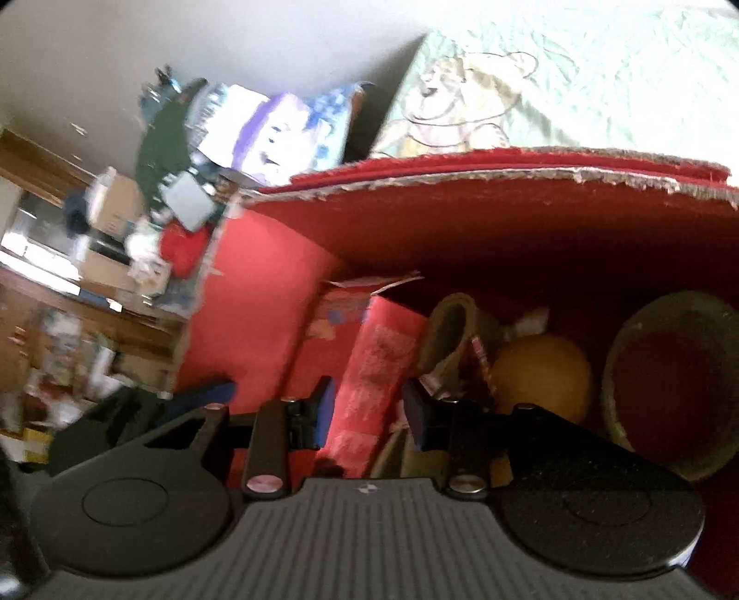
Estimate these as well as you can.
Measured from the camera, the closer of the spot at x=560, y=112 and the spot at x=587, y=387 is the spot at x=587, y=387.
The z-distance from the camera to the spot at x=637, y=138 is 18 cm.
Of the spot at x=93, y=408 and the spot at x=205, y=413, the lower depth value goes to the spot at x=205, y=413.
